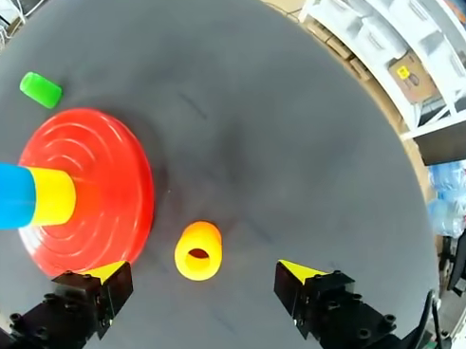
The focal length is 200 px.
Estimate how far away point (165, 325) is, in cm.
16.1
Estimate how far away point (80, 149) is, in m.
0.14
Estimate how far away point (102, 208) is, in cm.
14.1
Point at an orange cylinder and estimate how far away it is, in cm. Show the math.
Position in the image: (197, 254)
Opposite edges: (175, 250), (221, 250)
Span in pixels = 221 - 175 = 46 px
Actual span ≈ 2.7 cm
Depth = focal length * actual span / span in pixels = 200 * 2.7 / 46 = 11.7 cm
